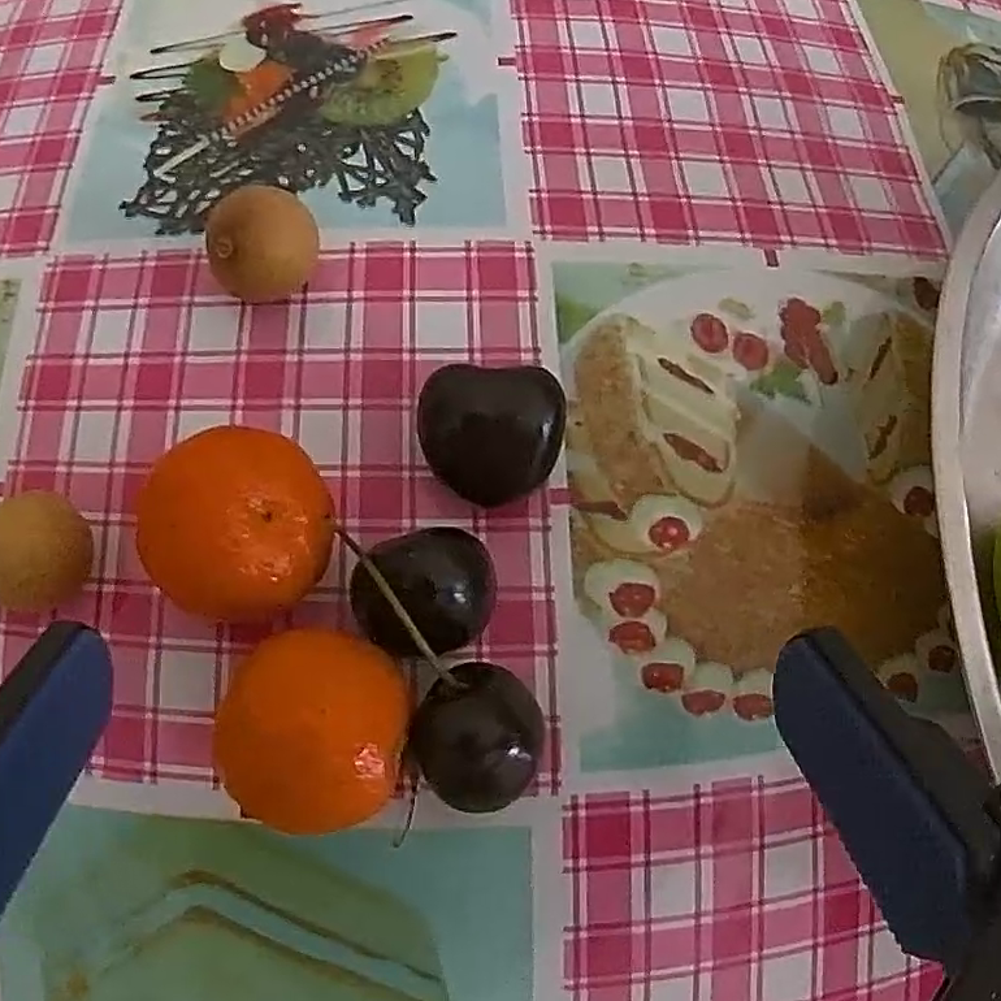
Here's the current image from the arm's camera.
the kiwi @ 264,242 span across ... 24 mm
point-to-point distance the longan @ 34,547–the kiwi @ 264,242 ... 77 mm
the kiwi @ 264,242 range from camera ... 159 mm
